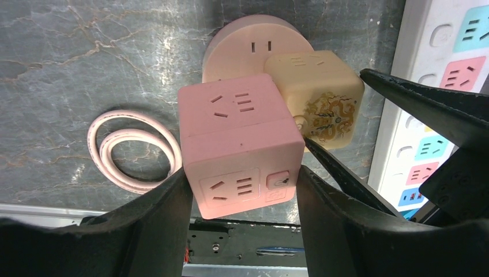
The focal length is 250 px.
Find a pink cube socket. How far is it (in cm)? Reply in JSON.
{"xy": [241, 141], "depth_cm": 11.7}
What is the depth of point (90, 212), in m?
0.325
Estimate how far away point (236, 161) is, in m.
0.116
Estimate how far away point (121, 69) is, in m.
0.220
